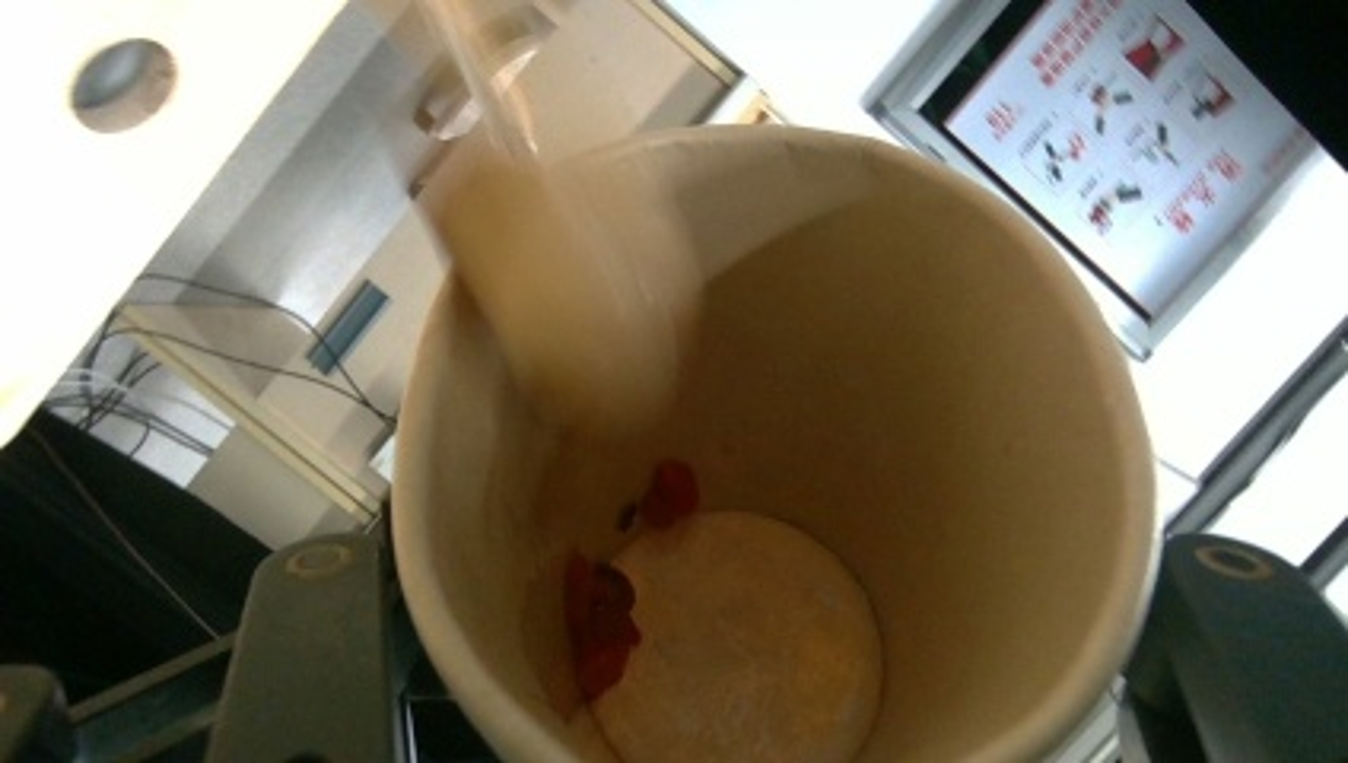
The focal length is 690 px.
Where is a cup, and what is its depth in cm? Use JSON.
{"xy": [904, 414], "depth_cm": 11.3}
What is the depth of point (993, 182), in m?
1.368
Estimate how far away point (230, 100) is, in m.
0.364
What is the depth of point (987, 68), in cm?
132.8
